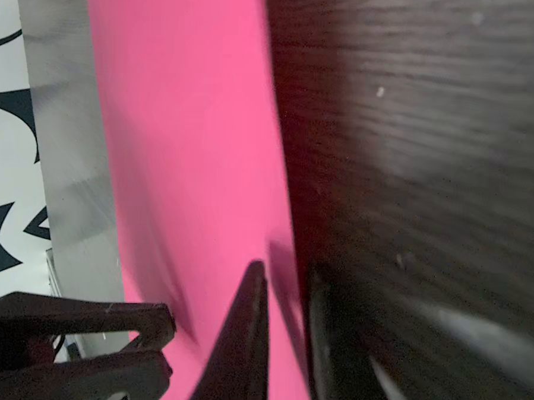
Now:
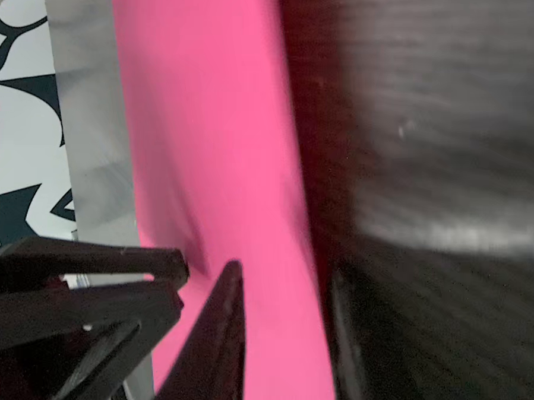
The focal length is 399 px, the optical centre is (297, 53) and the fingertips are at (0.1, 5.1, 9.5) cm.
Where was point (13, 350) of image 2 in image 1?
out of view
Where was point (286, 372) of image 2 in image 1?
out of view
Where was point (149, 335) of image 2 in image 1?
out of view
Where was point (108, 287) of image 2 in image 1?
[95, 361]
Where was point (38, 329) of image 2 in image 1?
out of view
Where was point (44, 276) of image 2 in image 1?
[25, 339]
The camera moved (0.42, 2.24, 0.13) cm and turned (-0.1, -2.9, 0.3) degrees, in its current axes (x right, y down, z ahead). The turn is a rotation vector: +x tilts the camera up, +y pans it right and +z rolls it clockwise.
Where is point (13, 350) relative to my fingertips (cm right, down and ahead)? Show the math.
In image 1: out of view, so can't triangulate
Depth by eye ~ 14.0 cm
Right of the camera ~ -10.0 cm
Down from the camera ~ 9.8 cm
From the fingertips = (right, down, depth) - fingertips = (-10.0, 9.8, 14.0) - (0.1, 5.1, 9.5) = (-10.1, 4.7, 4.5) cm
Is that point where the fingertips would close? no
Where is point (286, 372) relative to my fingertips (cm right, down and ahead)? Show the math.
In image 1: out of view, so can't triangulate
Depth by eye ~ 11.7 cm
Right of the camera ~ -0.3 cm
Down from the camera ~ 8.8 cm
From the fingertips = (right, down, depth) - fingertips = (-0.3, 8.8, 11.7) - (0.1, 5.1, 9.5) = (-0.4, 3.7, 2.2) cm
Is that point where the fingertips would close? no
